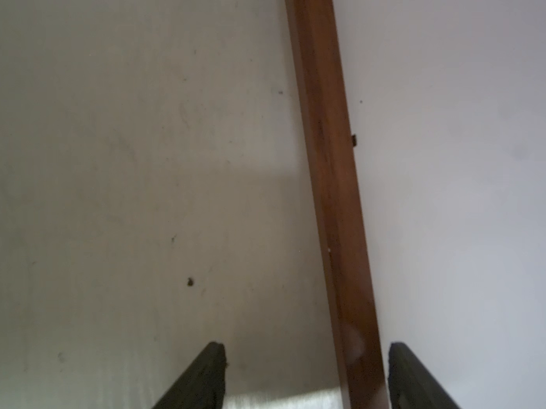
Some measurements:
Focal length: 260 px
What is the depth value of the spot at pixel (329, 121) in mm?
89
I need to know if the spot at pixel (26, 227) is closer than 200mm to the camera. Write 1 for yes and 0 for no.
1
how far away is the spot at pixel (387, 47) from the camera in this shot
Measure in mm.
107
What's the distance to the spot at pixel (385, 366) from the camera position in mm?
105
